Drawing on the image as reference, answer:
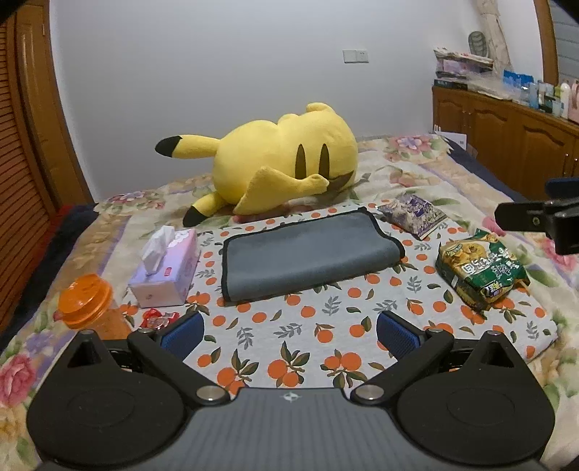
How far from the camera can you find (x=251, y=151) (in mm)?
593

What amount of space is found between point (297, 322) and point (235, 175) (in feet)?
1.277

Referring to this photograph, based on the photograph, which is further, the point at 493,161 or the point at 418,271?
the point at 493,161

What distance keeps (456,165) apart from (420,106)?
1103mm

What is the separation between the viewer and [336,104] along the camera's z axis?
4.950 ft

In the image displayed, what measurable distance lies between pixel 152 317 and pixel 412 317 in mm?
380

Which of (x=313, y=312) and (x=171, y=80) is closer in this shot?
(x=313, y=312)

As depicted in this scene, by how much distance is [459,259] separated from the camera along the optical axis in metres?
0.351

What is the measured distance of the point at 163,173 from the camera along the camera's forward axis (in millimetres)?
1572

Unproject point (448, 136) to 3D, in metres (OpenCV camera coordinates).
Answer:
(1.006, -0.739, 1.410)

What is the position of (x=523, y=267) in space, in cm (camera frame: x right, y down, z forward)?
(37.2, 2.7, 31.4)

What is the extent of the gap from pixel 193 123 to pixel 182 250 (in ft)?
4.359

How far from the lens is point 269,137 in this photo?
2.005ft

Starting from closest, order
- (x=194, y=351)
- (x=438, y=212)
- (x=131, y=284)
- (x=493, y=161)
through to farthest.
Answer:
(x=194, y=351), (x=131, y=284), (x=438, y=212), (x=493, y=161)

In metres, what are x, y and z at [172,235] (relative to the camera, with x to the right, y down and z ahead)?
(-0.221, -0.028, 0.462)

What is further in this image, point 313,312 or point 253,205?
point 253,205

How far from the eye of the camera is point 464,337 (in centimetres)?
28.1

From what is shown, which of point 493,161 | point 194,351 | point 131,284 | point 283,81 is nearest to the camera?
point 194,351

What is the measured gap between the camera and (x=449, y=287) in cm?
35.8

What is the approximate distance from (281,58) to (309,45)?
0.631 ft

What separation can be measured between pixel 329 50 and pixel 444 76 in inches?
31.92

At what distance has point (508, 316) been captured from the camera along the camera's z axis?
0.958 ft

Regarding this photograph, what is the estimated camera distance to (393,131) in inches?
65.01
